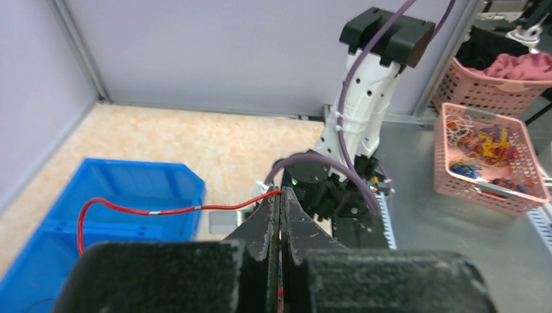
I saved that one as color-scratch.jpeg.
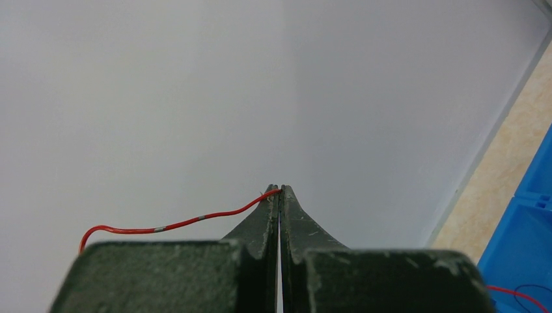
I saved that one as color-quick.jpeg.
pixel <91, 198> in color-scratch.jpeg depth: 0.57 metres
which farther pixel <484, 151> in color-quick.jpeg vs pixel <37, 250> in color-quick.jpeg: pixel <484, 151> in color-quick.jpeg
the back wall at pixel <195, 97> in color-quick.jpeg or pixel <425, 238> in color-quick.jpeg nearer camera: the back wall at pixel <195, 97> in color-quick.jpeg
